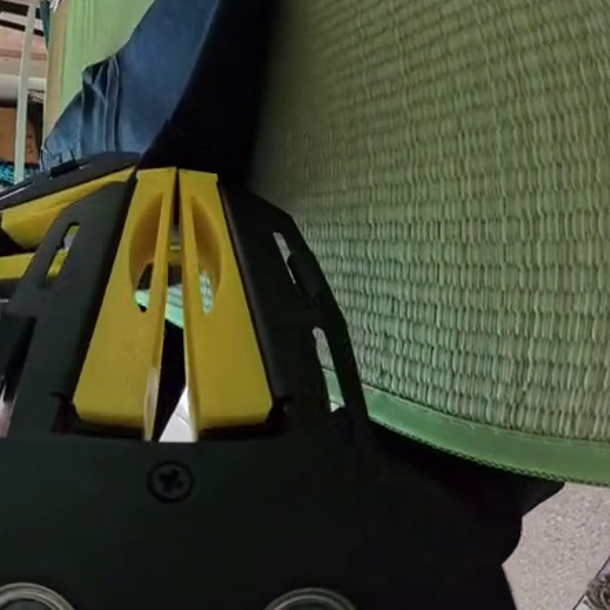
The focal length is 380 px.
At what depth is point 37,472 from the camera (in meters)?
0.045

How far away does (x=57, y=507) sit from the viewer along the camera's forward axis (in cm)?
4.3

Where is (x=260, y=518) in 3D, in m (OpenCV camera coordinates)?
(-0.004, 0.030, 0.052)

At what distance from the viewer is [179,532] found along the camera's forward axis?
47 mm

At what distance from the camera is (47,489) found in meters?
0.044

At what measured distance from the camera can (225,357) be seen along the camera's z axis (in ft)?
0.244

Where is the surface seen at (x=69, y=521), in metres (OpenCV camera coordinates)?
(-0.028, 0.031, 0.043)

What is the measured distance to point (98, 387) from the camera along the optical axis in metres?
0.062

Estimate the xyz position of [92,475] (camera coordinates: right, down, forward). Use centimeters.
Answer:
(-2.7, 2.6, 4.8)

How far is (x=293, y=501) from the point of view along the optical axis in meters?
0.055

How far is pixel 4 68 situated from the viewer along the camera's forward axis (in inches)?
59.36

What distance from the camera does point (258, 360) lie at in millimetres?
76
